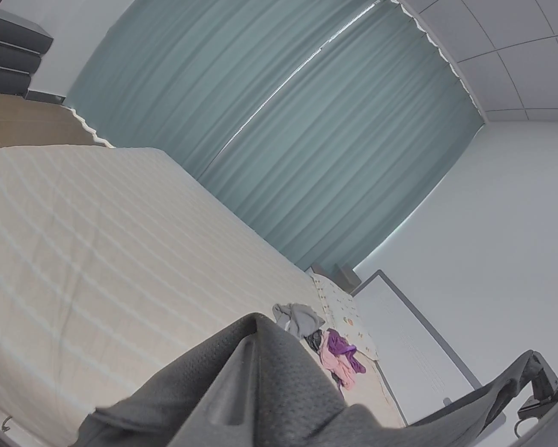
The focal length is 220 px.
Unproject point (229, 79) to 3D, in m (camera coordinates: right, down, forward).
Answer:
(-0.393, -1.172, 1.580)

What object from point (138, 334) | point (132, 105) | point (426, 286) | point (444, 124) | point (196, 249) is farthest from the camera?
point (444, 124)

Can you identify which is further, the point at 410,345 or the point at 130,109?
the point at 130,109

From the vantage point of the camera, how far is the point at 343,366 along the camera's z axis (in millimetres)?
840

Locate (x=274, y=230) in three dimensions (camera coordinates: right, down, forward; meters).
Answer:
(-0.043, 0.065, 2.010)

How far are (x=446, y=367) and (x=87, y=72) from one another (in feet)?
11.635

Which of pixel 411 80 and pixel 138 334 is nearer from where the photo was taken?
pixel 138 334

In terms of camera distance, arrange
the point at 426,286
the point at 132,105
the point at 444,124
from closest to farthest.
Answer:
1. the point at 426,286
2. the point at 132,105
3. the point at 444,124

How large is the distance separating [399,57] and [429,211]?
1.457 meters

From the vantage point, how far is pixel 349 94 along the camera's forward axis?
168.3cm

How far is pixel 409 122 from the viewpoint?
1785 millimetres

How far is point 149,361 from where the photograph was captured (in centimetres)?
36.1

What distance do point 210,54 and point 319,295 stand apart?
2.090 m

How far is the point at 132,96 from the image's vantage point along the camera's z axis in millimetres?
1543

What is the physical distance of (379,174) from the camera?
1919 mm

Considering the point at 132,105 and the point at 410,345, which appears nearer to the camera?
the point at 410,345

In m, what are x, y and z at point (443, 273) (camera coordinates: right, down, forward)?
(1.177, 0.350, 1.354)

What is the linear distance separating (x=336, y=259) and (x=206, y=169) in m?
1.486

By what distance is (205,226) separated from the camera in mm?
1065

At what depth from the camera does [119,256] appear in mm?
503

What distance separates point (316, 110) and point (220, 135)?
81.4cm

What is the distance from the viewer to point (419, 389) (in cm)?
92.7

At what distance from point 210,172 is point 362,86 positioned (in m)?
1.510
